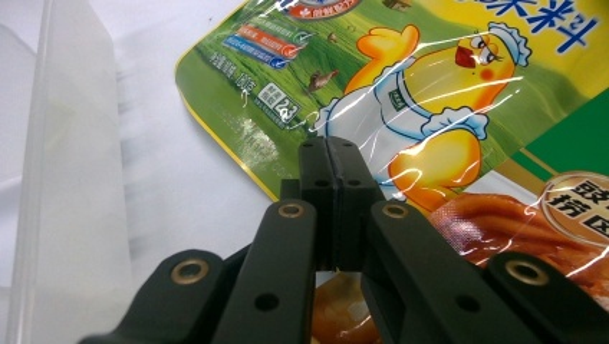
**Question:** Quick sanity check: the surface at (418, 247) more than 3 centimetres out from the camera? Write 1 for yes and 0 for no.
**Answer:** 1

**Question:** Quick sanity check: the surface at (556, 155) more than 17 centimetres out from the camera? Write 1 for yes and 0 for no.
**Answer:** 0

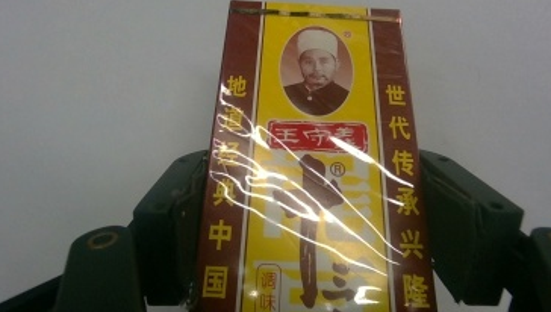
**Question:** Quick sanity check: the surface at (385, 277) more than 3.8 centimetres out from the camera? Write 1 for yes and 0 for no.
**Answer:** 1

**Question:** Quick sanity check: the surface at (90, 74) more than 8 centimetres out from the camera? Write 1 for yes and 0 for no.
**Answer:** 1

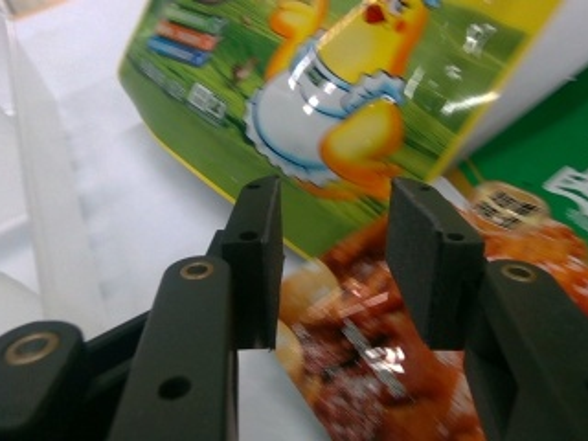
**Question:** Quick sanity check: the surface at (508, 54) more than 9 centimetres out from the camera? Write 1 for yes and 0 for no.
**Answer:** 1

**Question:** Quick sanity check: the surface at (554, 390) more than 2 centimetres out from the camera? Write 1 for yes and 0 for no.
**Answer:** 1

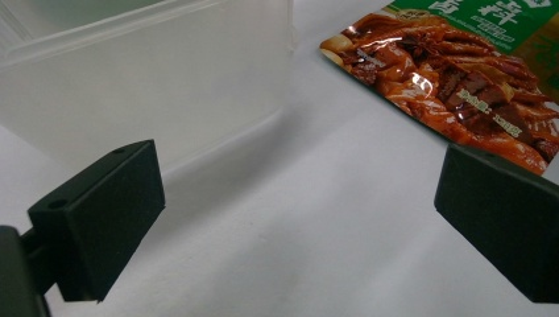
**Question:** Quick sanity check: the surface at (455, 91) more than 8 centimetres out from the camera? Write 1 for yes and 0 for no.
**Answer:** 1

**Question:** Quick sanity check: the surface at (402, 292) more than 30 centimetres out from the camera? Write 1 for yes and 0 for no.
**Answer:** 0

